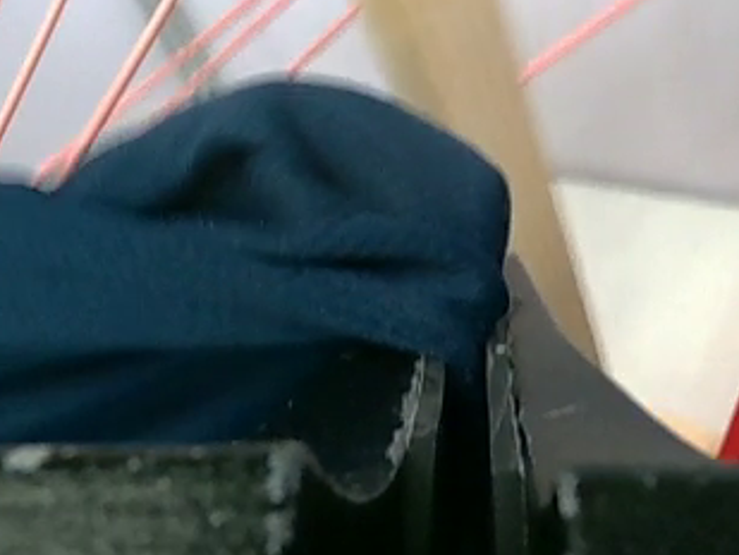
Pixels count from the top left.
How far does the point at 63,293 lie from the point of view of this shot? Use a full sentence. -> The distance between the lens and the point at 63,293 is 13.1 centimeters.
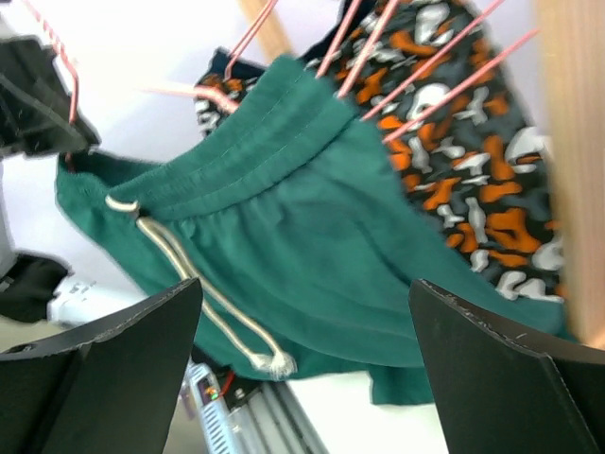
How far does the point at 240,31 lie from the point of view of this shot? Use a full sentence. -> The distance between the lens and the point at 240,31 is 78.1 centimeters.
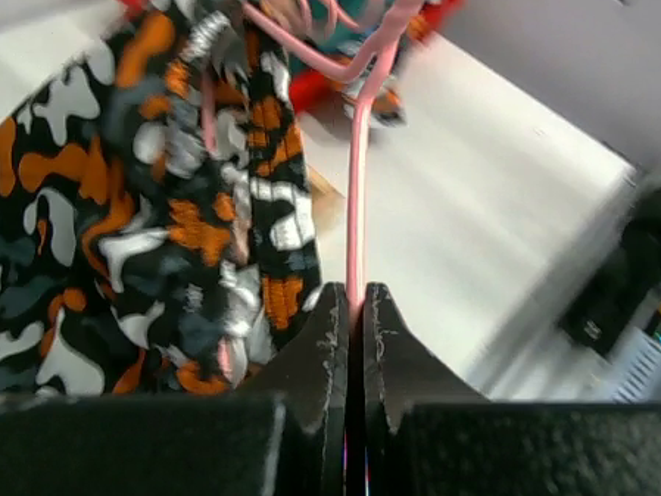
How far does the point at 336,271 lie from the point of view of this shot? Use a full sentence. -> The distance between the lens and the point at 336,271 is 62.5 centimeters.
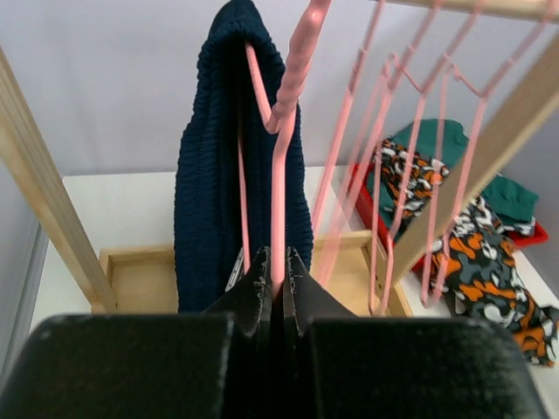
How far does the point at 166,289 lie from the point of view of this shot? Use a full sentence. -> The distance between the lens and the point at 166,289 is 65.0 centimeters.
